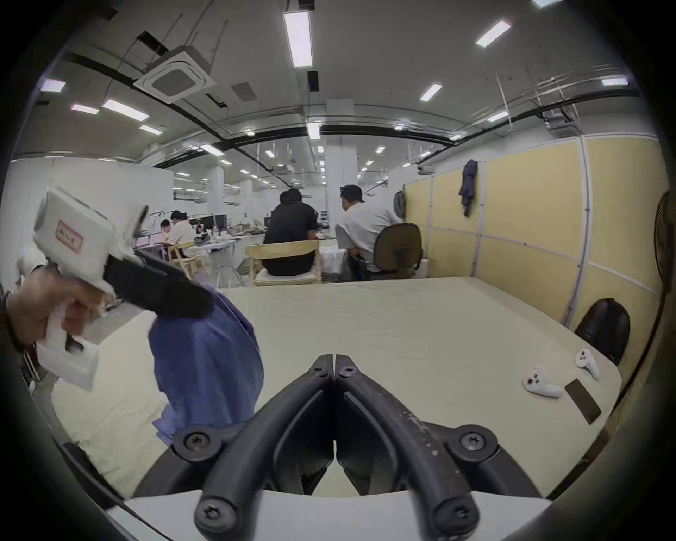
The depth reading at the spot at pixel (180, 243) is 253 centimetres.
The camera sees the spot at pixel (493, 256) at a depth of 127 centimetres.
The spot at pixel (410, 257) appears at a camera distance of 148 centimetres.
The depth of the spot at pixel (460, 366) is 43 centimetres.
